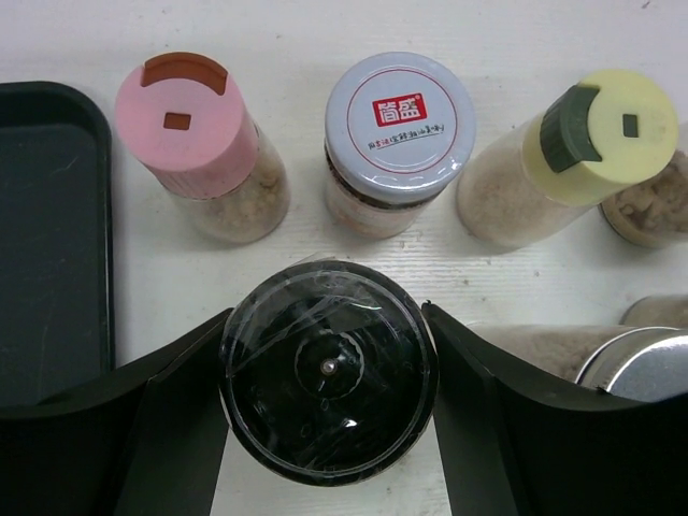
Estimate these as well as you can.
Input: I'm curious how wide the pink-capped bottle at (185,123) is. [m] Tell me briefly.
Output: Looks like 0.042 m.
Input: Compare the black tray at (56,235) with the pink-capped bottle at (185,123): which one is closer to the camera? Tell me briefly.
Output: The pink-capped bottle, by the look of it.
